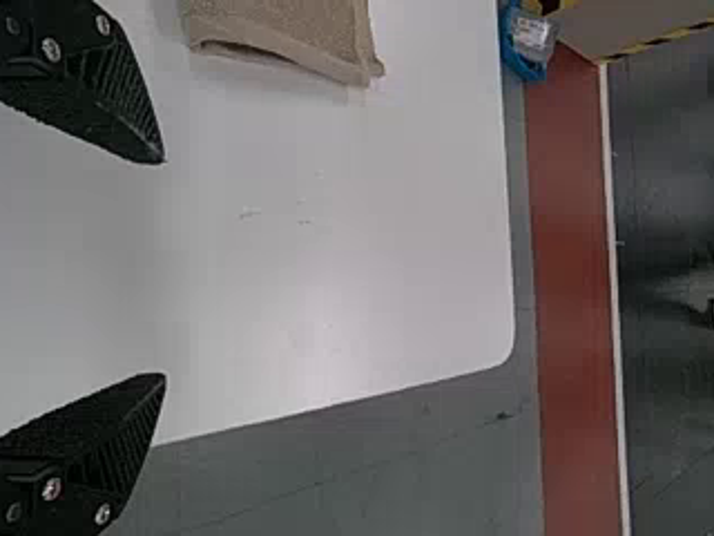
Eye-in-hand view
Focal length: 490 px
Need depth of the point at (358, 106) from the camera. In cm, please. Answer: 39.3 cm
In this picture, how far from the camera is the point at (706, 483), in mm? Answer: 3635 mm
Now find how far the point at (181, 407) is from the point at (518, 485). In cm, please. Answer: 201.9 cm
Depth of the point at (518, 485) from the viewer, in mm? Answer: 1976 mm
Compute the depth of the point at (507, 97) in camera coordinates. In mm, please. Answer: 2066 mm
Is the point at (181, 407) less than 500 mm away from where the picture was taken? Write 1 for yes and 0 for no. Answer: 1
